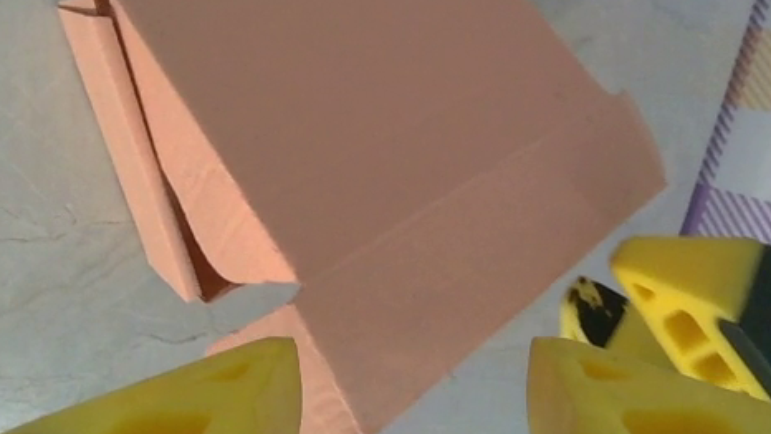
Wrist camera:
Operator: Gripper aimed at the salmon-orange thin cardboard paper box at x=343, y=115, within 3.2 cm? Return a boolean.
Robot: True
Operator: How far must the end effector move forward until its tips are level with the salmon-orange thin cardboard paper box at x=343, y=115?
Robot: 104 mm
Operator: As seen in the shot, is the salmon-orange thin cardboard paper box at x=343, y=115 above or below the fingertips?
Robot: Above
